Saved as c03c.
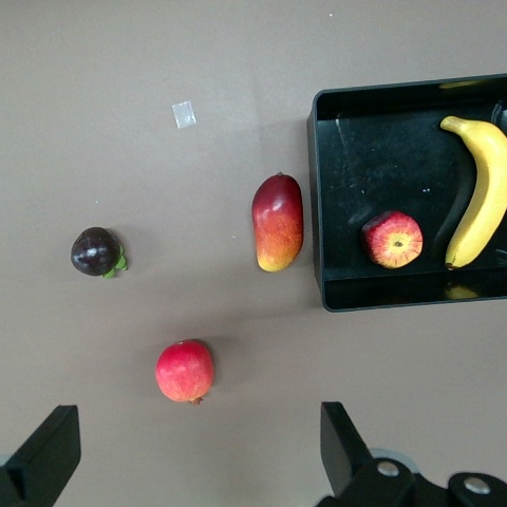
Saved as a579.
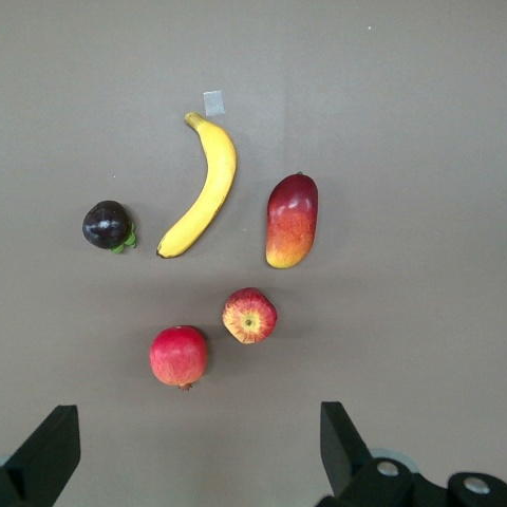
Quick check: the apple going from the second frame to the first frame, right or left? right
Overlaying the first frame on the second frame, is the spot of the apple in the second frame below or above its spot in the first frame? below
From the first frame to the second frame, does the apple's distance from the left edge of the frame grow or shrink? shrink
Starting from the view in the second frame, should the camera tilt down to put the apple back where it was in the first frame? yes
